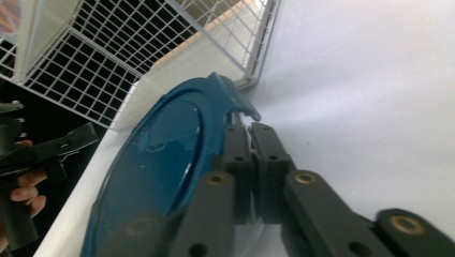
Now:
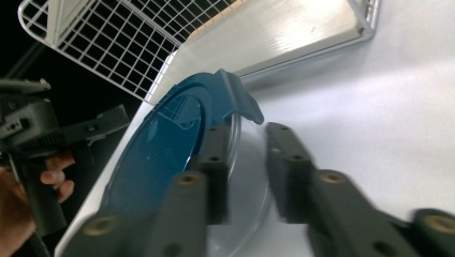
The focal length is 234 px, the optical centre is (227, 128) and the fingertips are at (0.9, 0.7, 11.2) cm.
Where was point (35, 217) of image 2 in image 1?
[7, 233]
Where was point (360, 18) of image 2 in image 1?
[246, 73]
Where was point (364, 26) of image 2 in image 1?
[249, 77]
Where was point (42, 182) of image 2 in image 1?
[12, 200]
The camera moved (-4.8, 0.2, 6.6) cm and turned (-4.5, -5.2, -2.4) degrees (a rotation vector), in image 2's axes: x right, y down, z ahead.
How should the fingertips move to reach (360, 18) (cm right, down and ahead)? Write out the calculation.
Same point in image 1: (246, 73)
Lens distortion: small
Without the rotation = (246, 73) rotated by (4.5, 5.2, 2.4) degrees = (271, 54)
Shift in x = 271 - 360 = -89 px
Pixels from centre = 271 - 227 = 44 px
Depth = (focal length * move right - pixels from centre * move ahead) / shift = (234 * (-4.8) - 44 * 6.6) / (-89) = (-1123.2 - 290.4) / (-89) = -1413.6 / (-89) = 15.9 cm
Right of the camera = (x - centre x) * depth / focal length = (360 - 227) * 15.9 / 234 = 9.0 cm
Down from the camera = (y - centre y) * depth / focal length = (18 - 128) * 15.9 / 234 = -7.5 cm
Offset = (right, down, depth) - fingertips = (9.0, -7.5, 15.9) - (0.9, 0.7, 11.2) = (8.1, -8.2, 4.7) cm
Would closing now pinch that exact spot? no
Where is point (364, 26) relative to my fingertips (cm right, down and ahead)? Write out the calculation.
Same point in image 1: (249, 77)
Lens distortion: small
Without the rotation = (249, 77) rotated by (4.5, 5.2, 2.4) degrees = (274, 58)
Shift in x = 274 - 364 = -90 px
Pixels from centre = 274 - 227 = 47 px
Depth = (focal length * move right - pixels from centre * move ahead) / shift = (234 * (-4.8) - 47 * 6.6) / (-90) = (-1123.2 - 310.2) / (-90) = -1433.4 / (-90) = 15.9 cm
Right of the camera = (x - centre x) * depth / focal length = (364 - 227) * 15.9 / 234 = 9.3 cm
Down from the camera = (y - centre y) * depth / focal length = (26 - 128) * 15.9 / 234 = -6.9 cm
Offset = (right, down, depth) - fingertips = (9.3, -6.9, 15.9) - (0.9, 0.7, 11.2) = (8.4, -7.6, 4.7) cm
Would closing now pinch that exact spot? no
